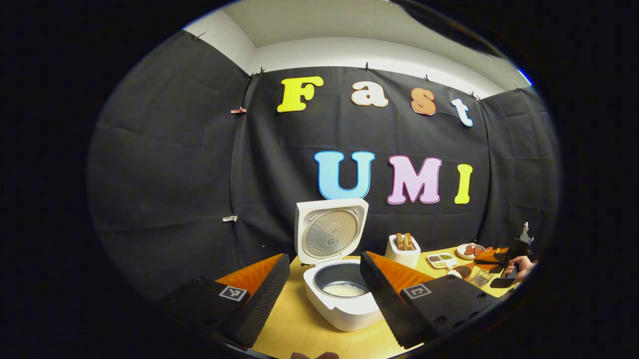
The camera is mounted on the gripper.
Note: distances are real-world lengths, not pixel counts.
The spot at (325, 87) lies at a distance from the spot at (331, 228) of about 0.943 m.
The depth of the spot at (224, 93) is 0.721 m.
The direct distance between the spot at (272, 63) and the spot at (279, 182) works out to 1.110 m.
